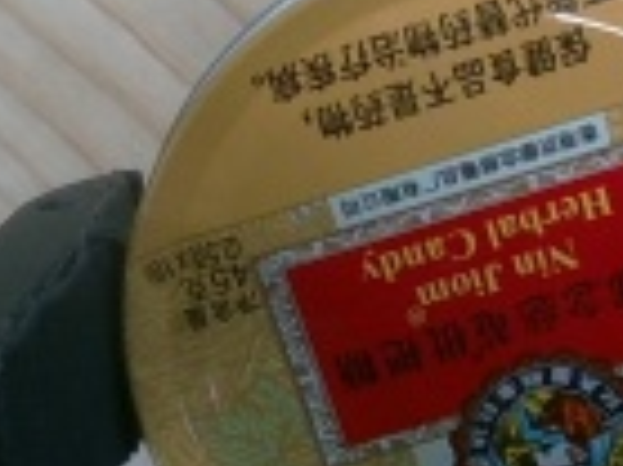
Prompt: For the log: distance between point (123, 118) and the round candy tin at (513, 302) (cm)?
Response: 6.9

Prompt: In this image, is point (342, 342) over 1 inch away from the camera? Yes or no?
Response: yes

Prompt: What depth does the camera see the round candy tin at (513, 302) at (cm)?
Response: 7.3

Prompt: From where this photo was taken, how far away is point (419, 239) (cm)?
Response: 7.3

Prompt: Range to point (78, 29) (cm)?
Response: 12.5

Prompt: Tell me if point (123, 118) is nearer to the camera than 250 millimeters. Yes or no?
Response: yes

